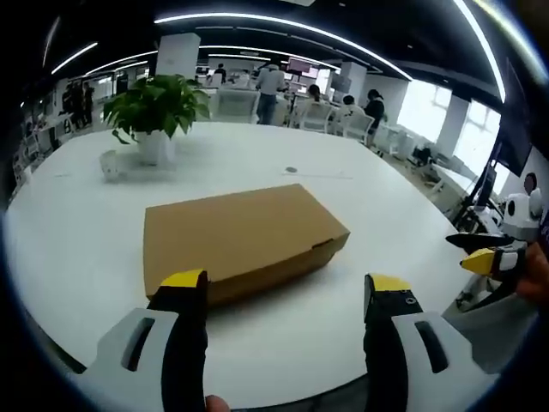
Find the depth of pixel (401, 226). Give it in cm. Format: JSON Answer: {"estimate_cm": 47.8}
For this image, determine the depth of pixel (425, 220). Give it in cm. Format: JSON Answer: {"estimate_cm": 53.4}
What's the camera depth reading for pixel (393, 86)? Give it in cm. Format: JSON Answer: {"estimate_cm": 448.6}
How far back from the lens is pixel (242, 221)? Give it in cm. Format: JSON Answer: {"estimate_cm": 25.4}
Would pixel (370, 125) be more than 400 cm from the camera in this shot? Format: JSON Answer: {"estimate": false}
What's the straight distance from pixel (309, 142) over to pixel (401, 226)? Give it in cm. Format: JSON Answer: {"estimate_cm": 64.5}
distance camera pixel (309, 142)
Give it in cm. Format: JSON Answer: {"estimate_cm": 93.8}
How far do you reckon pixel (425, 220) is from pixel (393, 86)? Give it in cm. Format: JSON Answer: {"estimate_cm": 646.1}
